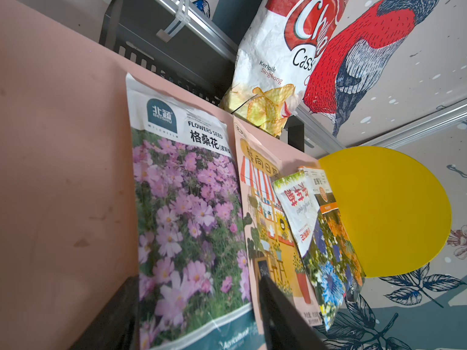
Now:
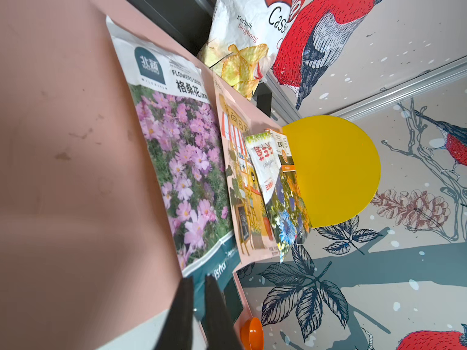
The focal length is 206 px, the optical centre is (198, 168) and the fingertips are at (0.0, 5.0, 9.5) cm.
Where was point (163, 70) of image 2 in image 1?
[177, 120]
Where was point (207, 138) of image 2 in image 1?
[217, 191]
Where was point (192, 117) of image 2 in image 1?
[202, 166]
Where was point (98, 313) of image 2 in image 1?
out of view
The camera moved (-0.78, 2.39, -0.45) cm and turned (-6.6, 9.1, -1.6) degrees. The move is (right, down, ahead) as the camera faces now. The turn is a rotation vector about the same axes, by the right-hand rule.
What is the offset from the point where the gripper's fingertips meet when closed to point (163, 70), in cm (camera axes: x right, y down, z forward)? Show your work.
Same point in image 1: (177, 120)
Lens distortion: small, but non-square pixels can throw off triangulation
Estimated depth ≈ 15.0 cm
Right of the camera ≈ -2.5 cm
Down from the camera ≈ -6.7 cm
Offset = (right, down, depth) − fingertips = (-2.5, -6.7, 15.0) − (0.0, 5.0, 9.5) = (-2.5, -11.7, 5.5) cm
Would the fingertips close on that exact spot? no
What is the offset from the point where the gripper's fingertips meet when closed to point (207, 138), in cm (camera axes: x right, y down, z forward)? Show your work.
Same point in image 1: (217, 191)
Lens distortion: small, but non-square pixels can throw off triangulation
Estimated depth ≈ 17.0 cm
Right of the camera ≈ 0.7 cm
Down from the camera ≈ -2.3 cm
Offset = (right, down, depth) − fingertips = (0.7, -2.3, 17.0) − (0.0, 5.0, 9.5) = (0.7, -7.3, 7.5) cm
Would the fingertips close on that exact spot? no
